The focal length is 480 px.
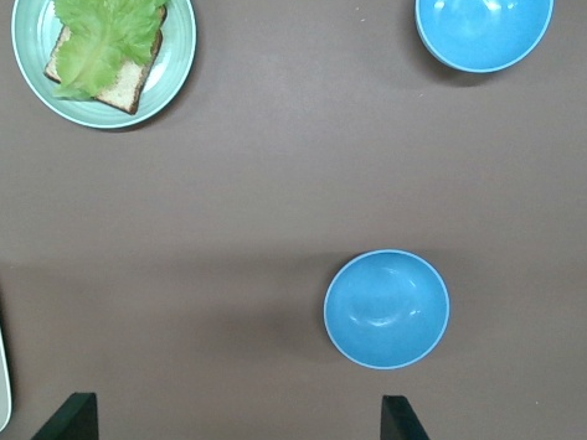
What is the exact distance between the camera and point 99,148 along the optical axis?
1.774 ft

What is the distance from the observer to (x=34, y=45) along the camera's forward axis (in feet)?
1.685

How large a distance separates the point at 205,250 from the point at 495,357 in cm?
36.8

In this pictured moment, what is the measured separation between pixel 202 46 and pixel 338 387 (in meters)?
0.428

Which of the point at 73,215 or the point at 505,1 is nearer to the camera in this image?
the point at 505,1

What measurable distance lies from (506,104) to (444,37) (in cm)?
10.3

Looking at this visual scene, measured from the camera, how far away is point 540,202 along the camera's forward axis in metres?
0.557

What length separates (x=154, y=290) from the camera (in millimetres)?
563

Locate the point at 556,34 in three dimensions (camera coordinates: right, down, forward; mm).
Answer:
(285, -202, 533)

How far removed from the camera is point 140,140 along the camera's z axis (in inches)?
21.27

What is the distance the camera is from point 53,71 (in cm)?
50.8

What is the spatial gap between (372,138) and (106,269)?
1.134ft

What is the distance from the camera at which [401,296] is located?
56.0 centimetres

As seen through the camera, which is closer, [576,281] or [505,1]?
[505,1]

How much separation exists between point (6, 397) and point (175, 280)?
248 mm

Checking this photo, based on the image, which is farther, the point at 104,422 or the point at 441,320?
the point at 104,422

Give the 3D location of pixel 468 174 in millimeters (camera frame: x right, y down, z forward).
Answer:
(197, -52, 552)

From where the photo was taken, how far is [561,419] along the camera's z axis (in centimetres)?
59.2

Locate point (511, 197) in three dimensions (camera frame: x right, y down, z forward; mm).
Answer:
(247, -25, 556)

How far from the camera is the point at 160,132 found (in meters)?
0.540

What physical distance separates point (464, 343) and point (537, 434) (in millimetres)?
150
